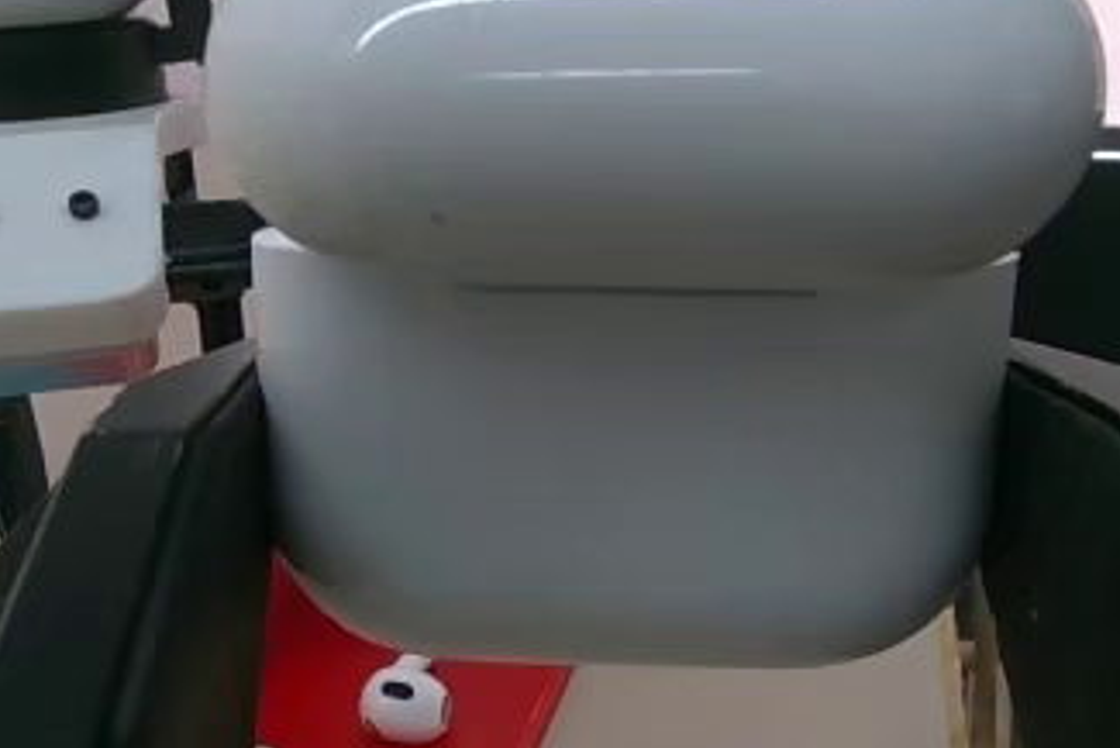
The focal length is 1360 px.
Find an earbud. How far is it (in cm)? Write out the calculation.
Position in the image: (404, 708)
Edges: (363, 699), (449, 699)
Size in pixels = 449 - 363 = 86 px
Real size ~ 1.7 cm
Distance = focal length * real size / size in pixels = 1360 * 1.7 / 86 = 26.9 cm
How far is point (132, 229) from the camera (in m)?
0.243
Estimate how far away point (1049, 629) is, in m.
0.084
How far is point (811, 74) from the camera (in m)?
0.071
